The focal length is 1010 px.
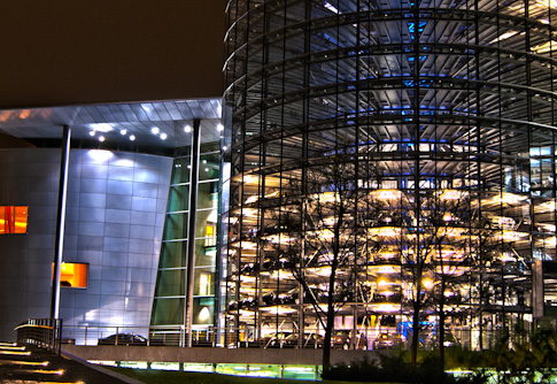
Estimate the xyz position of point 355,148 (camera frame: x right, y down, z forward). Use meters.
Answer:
(4.05, -2.27, 52.89)

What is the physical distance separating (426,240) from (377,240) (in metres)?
3.54

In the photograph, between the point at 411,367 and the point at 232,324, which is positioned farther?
the point at 232,324

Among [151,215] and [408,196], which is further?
[151,215]

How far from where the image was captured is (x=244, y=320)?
6022cm

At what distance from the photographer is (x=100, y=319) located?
239 ft

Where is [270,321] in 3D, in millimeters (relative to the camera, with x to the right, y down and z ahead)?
(-439, 7171, 56388)

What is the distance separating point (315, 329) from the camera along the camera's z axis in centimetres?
5614

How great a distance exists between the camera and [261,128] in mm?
58364

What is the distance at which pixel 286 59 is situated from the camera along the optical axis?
5620 cm

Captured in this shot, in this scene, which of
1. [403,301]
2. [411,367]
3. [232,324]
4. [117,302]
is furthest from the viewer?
[117,302]

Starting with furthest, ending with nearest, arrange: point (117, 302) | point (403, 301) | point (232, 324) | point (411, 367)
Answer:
point (117, 302), point (232, 324), point (403, 301), point (411, 367)

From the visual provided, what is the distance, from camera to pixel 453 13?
175 ft

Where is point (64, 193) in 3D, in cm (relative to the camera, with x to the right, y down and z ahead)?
(-1528, 11, 7244)

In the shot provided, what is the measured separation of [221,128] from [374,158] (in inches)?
796

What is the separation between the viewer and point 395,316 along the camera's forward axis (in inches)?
2079

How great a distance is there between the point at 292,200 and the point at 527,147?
42.4 feet

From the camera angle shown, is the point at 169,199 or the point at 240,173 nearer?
the point at 240,173

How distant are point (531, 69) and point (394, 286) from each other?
1495cm

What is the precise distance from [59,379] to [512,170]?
36.1 meters

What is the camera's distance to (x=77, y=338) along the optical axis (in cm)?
7118

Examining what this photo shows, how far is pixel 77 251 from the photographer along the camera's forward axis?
72.7 metres

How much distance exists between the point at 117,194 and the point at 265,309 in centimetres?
2199
